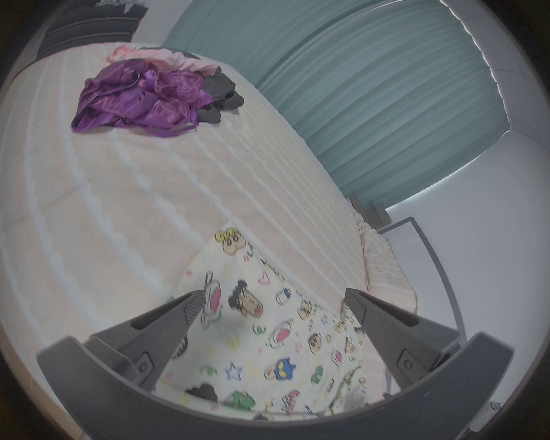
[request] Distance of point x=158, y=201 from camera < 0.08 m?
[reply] Nope.
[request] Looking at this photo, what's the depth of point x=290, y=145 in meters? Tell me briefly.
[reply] Around 0.73 m.
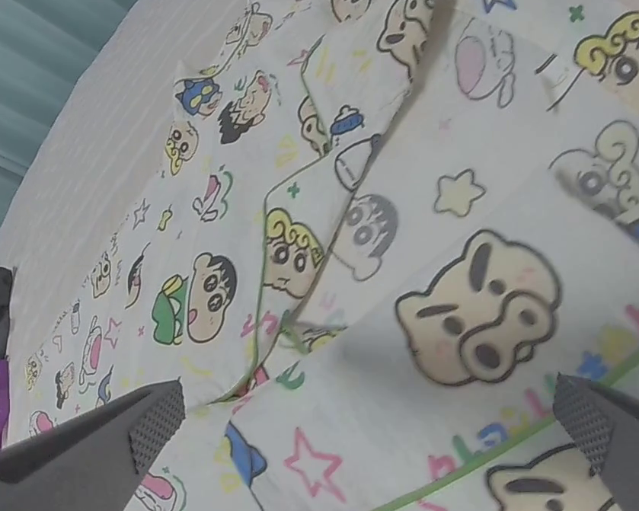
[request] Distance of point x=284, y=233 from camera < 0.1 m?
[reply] Nope.
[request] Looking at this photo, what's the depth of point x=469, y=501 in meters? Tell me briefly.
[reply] Around 0.10 m.
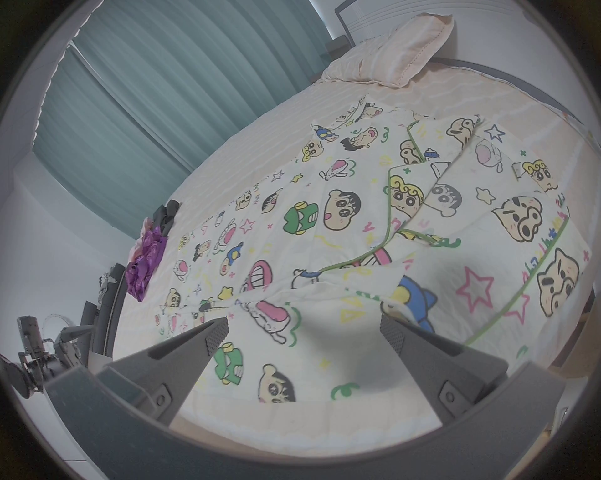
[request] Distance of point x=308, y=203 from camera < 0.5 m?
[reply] Yep.
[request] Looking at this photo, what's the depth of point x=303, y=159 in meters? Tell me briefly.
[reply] Around 0.26 m.
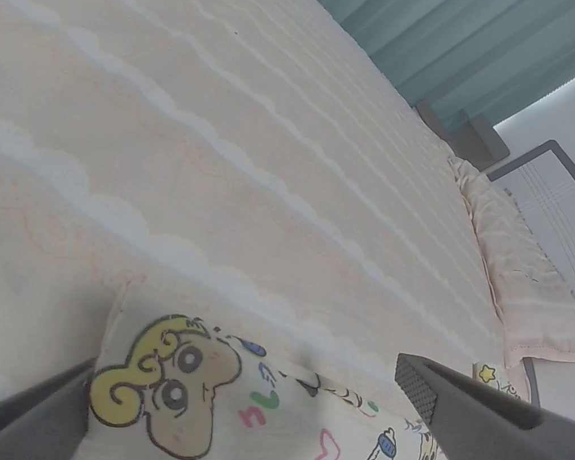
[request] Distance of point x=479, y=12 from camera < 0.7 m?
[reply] Nope.
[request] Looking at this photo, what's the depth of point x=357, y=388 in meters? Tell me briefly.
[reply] Around 0.16 m.
